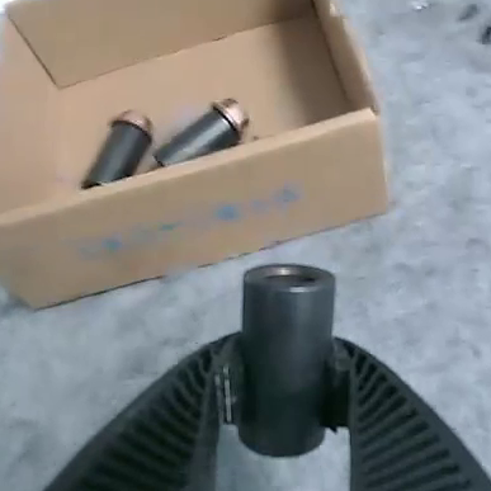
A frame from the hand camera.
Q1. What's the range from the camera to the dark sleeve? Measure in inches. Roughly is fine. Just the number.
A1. 4

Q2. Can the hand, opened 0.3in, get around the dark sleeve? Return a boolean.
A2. False

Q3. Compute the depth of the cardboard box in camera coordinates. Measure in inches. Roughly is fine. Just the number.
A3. 8

